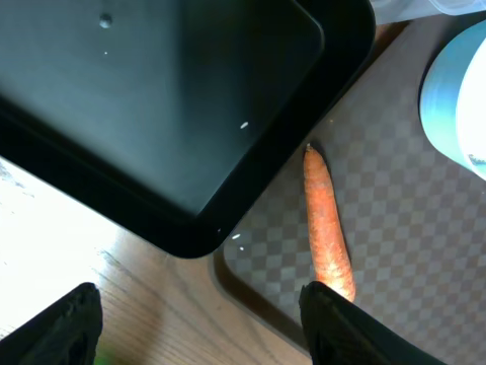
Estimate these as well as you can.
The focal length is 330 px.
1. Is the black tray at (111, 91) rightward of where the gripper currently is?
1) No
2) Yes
1)
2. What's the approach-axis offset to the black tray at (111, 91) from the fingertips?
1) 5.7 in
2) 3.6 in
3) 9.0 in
1)
